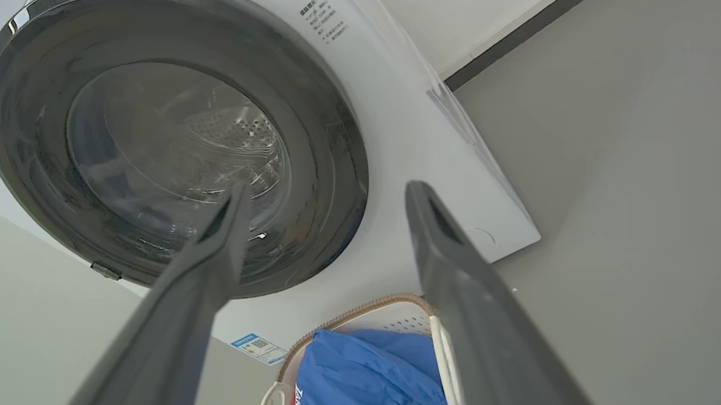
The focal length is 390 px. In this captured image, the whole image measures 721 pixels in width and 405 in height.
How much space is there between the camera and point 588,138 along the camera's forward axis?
726mm

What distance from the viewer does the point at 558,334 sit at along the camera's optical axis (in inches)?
22.40

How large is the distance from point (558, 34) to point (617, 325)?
0.716m

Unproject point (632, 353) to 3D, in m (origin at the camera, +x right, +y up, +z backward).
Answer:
(0.329, -0.183, -0.505)

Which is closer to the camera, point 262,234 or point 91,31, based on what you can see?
point 91,31

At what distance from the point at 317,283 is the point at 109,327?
3.218 feet

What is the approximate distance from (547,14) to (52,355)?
1.704 meters

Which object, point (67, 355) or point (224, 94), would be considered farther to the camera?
point (67, 355)

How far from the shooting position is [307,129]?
43.6cm

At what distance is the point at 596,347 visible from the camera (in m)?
0.532

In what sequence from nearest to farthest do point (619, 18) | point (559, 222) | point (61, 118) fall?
point (61, 118), point (559, 222), point (619, 18)

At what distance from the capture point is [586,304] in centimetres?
57.1

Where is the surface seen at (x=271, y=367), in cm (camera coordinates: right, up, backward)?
(-20.9, -38.3, -90.5)

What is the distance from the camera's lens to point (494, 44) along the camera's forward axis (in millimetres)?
1011

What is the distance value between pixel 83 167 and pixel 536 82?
918 millimetres

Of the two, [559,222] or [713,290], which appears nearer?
[713,290]

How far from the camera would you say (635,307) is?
530 millimetres

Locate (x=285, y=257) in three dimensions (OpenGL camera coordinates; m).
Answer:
(-0.113, -0.080, -0.571)

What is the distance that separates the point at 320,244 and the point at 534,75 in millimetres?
696

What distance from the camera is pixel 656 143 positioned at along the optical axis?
636mm

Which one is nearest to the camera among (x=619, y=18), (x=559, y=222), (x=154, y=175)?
(x=154, y=175)

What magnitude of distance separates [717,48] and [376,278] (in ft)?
2.251

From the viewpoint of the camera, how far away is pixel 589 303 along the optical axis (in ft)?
1.868
